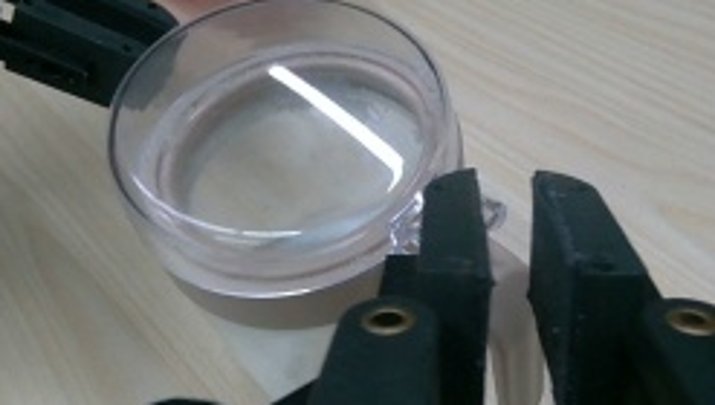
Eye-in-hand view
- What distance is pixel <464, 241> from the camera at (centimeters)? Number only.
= 8.2
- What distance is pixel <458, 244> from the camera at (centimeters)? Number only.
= 8.1
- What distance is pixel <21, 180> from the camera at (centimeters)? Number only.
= 29.9
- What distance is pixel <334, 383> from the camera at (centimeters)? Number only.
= 6.2
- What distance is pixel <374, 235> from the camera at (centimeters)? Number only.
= 12.5
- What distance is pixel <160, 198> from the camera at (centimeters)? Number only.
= 15.0
